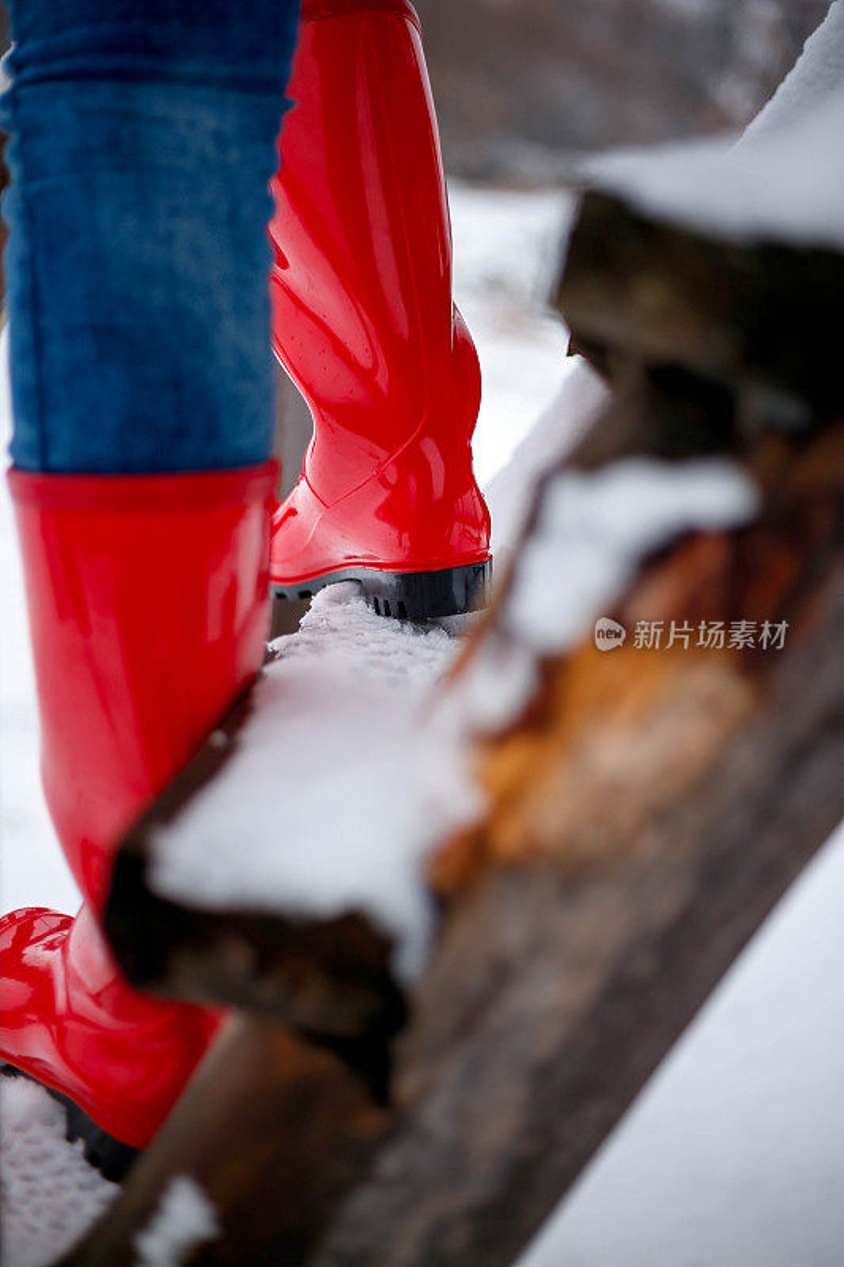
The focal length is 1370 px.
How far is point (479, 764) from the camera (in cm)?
56.1
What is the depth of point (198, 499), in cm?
70.2
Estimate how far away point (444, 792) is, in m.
0.567
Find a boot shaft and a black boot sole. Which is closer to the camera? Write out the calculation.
Boot shaft: at (136, 634), depth ≈ 71.1 cm
Black boot sole: at (406, 589), depth ≈ 118.4 cm
Depths: 71.1 < 118.4
Answer: boot shaft
